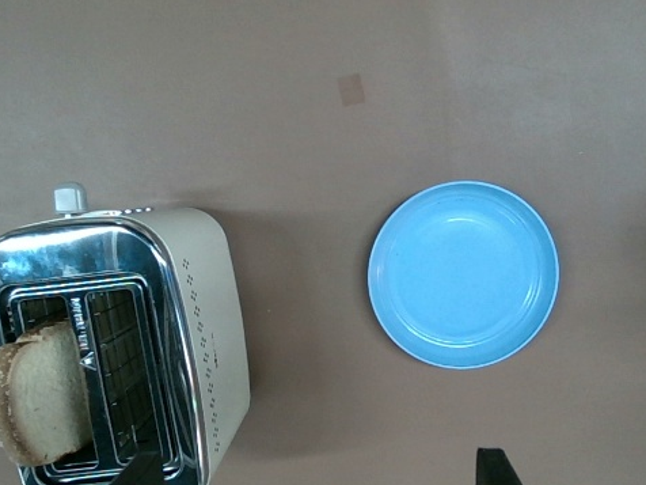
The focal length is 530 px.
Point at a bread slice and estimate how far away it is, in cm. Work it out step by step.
Location: (34, 378)
Edges: (23, 335), (50, 462)
Span in pixels = sqrt((50 - 23)**2 + (462 - 335)**2) = 130 px
Real span ~ 9.7 cm
Distance = focal length * real span / span in pixels = 530 * 9.7 / 130 = 39.5 cm
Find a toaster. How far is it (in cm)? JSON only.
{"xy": [140, 279], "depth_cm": 38.8}
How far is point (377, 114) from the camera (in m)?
0.55
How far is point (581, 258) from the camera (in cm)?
56.7
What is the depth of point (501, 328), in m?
0.57
